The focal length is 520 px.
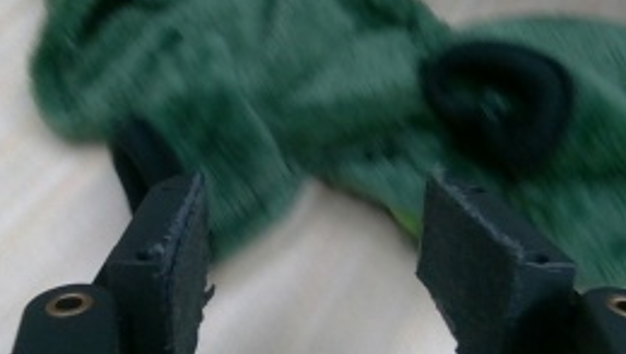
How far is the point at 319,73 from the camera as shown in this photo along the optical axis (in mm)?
168

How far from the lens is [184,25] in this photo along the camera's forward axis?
0.184 m

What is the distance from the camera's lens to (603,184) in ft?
0.510

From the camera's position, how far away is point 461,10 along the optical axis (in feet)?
0.821

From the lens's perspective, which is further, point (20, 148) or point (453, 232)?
point (20, 148)

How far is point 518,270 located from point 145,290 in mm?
51

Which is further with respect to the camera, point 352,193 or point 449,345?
point 352,193

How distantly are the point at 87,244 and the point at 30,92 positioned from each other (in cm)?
7.6

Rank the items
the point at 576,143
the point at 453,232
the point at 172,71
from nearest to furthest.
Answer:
the point at 453,232
the point at 576,143
the point at 172,71

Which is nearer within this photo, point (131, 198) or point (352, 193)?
point (131, 198)

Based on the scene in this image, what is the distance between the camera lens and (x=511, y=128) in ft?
0.484

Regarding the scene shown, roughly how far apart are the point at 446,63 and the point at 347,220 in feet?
0.205

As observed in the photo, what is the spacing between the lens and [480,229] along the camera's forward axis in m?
0.082

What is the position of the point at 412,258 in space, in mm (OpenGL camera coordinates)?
(34, -28, -181)

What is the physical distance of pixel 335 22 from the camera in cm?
17.6

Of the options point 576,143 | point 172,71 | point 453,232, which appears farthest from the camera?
point 172,71

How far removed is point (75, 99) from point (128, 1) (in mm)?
58

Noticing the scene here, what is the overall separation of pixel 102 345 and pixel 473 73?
132mm

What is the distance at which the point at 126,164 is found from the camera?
0.155m

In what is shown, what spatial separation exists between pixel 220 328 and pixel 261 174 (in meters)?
0.050

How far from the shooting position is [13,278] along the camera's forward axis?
164mm

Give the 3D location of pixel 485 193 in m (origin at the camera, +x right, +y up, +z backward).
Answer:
(0.029, -0.003, -0.092)

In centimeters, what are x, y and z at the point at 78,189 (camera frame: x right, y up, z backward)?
(-8.5, -0.4, -18.3)
